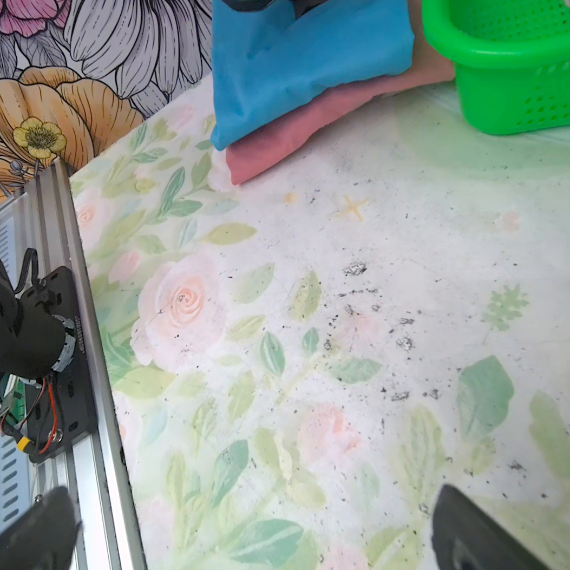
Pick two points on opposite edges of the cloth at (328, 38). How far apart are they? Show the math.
Real span: about 16.3 cm
Endpoints: (213, 74), (407, 14)
Span in the image = sqrt((407 - 213)^2 + (74 - 14)^2) = 203 px
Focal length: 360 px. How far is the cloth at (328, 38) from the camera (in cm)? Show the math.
Distance from the camera = focal length * real span / span in the image = 360 * 16.3 / 203 = 28.9 cm
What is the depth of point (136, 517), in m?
0.288
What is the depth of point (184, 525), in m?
0.270
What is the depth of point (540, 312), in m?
0.241
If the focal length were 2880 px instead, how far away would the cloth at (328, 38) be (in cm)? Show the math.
Distance from the camera = focal length * real span / span in the image = 2880 * 16.3 / 203 = 231.3 cm
